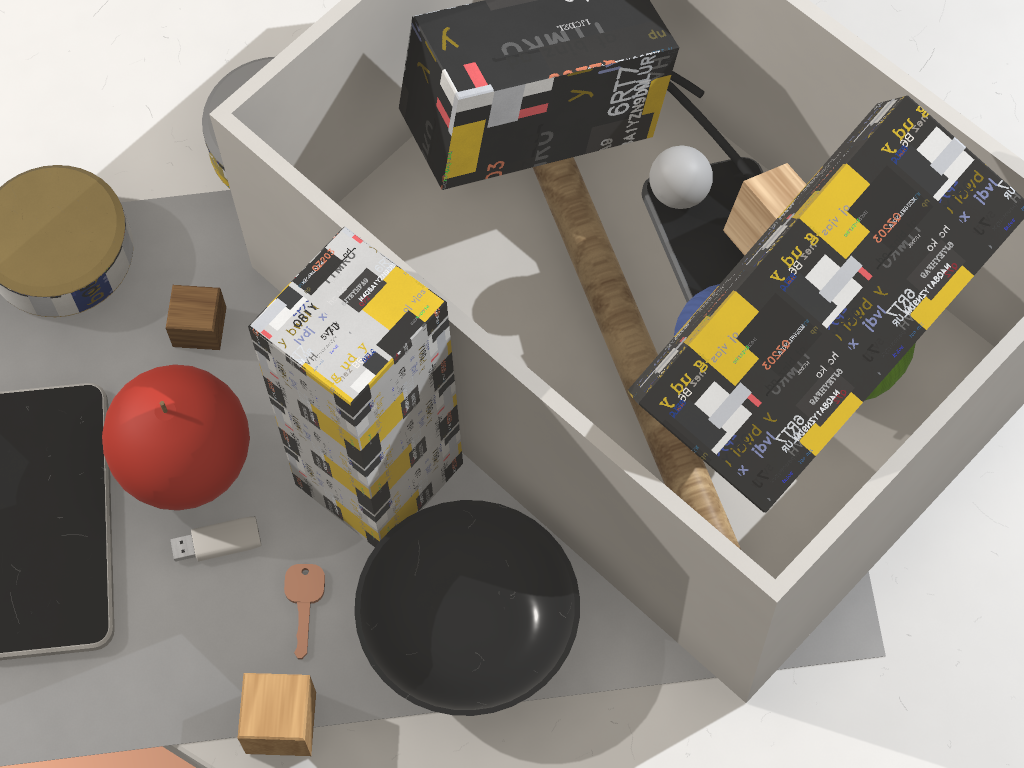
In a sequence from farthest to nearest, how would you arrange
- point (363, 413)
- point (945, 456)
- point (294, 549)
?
point (294, 549)
point (945, 456)
point (363, 413)

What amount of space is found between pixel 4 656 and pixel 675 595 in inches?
14.21

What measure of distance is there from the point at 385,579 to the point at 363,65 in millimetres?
279

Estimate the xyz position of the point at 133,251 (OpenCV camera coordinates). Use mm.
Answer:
(-221, -77, 1246)

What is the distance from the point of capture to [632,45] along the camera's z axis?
1141 mm

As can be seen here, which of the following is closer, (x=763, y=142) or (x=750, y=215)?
(x=750, y=215)

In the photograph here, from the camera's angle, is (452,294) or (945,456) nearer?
(945,456)

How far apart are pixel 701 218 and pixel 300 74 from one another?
0.228 metres

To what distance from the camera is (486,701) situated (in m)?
1.114

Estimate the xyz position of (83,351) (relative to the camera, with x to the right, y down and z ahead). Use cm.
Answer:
(-24.5, -1.9, 122.0)

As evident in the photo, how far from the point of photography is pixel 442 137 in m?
1.137

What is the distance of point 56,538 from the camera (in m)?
1.165

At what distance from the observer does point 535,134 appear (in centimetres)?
115.5

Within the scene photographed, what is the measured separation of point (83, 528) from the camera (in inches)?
45.95

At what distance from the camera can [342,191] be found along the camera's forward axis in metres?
1.247

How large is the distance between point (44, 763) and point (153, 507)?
822 millimetres

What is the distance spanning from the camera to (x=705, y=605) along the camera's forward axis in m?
1.058

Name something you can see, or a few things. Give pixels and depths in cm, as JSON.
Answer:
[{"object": "ball", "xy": [681, 177], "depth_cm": 112.8}, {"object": "cube", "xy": [196, 317], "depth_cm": 119.7}]
